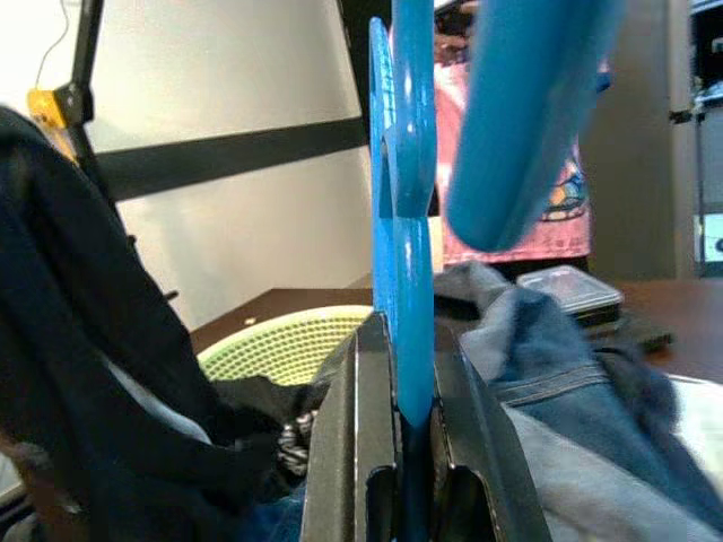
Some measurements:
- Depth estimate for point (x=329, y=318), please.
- 664 millimeters
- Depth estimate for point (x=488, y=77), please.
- 68 millimeters
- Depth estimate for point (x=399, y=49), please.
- 79 millimeters
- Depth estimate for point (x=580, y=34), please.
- 55 millimeters
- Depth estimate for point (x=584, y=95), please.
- 69 millimeters
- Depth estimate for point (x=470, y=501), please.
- 64 millimeters
